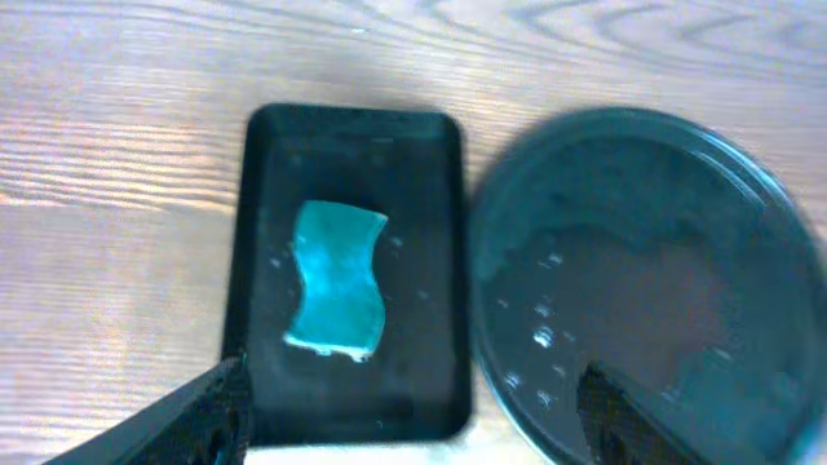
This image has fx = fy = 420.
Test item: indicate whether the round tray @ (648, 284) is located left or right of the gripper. right
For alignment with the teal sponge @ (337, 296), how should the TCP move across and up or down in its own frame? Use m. left 0.061; down 0.116
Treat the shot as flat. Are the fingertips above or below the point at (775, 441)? above
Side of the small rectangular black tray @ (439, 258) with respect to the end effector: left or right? right
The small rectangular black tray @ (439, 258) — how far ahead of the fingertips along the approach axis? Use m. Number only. 0.256
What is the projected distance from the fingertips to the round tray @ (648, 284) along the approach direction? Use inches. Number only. 10.2
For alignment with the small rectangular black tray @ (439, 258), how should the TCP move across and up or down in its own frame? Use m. right 0.021; down 0.113
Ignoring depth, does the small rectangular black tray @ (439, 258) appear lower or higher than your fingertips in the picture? higher
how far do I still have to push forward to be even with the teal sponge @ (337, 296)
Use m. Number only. 0.201
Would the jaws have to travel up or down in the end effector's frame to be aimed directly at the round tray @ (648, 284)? down
